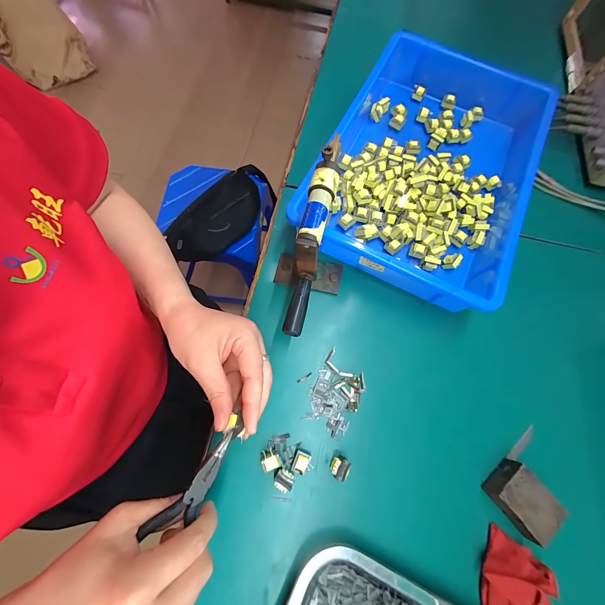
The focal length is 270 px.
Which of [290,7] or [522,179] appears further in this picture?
[290,7]

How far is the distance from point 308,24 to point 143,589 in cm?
220.9

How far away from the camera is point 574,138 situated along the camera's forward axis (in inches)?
16.03

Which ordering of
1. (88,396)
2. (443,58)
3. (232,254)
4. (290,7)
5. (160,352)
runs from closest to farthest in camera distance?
(88,396)
(160,352)
(443,58)
(232,254)
(290,7)

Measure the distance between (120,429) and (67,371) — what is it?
0.366 feet

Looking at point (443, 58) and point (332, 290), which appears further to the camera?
point (443, 58)

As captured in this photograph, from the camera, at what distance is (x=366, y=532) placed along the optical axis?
270 mm

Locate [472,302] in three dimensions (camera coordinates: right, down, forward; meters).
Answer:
(0.173, 0.000, 0.278)

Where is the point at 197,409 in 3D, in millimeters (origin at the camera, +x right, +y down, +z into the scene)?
(-150, 153, 388)

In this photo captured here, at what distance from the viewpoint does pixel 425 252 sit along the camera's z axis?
34.2 cm

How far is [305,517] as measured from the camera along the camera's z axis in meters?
0.267

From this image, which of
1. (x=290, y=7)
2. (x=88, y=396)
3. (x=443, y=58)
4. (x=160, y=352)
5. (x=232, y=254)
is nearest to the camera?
(x=88, y=396)

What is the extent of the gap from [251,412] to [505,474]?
0.865 ft

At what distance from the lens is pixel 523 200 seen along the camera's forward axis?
34.5 cm

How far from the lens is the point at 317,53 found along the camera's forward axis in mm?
1469

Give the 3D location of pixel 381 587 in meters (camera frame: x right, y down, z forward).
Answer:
(0.072, 0.261, 0.249)

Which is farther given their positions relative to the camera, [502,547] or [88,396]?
[502,547]

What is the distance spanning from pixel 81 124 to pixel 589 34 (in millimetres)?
736

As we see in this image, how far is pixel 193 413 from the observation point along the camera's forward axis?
1.264ft

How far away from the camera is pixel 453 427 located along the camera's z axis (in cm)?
30.7

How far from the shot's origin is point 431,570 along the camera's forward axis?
0.262 m

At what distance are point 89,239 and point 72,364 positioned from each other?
0.095 meters

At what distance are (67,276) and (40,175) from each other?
73mm
